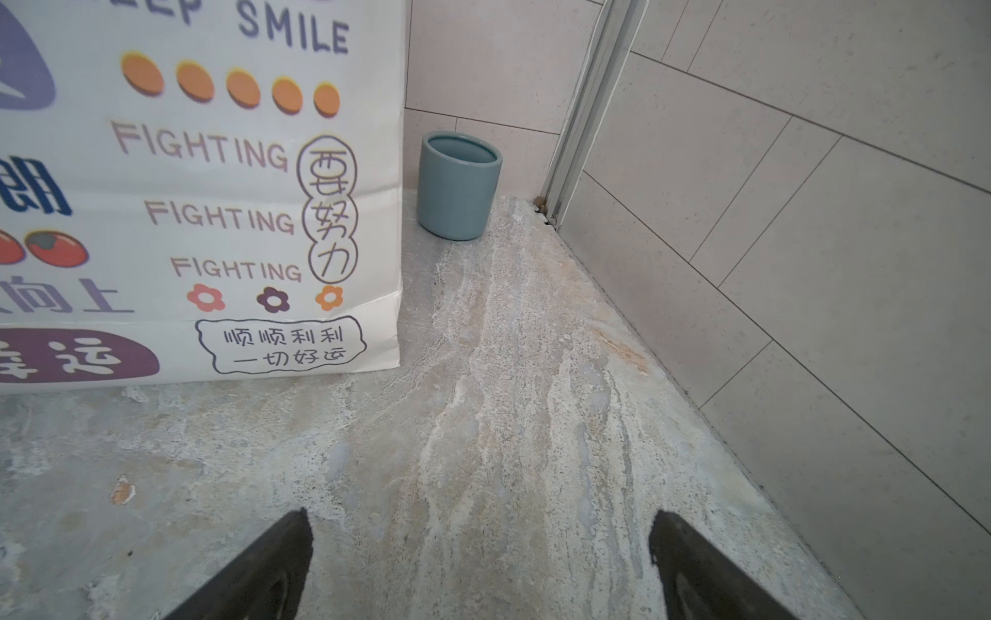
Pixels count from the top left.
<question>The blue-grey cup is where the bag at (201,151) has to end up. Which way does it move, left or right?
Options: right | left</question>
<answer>right</answer>
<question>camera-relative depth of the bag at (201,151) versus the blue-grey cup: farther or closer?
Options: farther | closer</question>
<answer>closer</answer>
